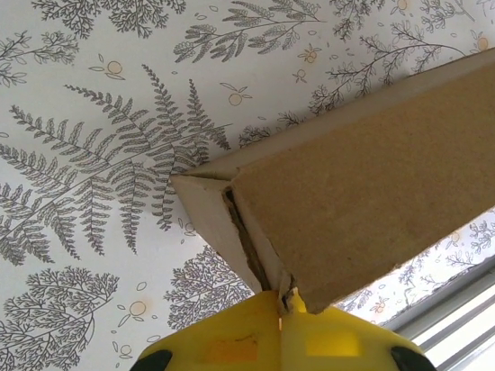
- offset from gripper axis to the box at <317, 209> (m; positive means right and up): [0.009, 0.027]
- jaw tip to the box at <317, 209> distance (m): 0.029
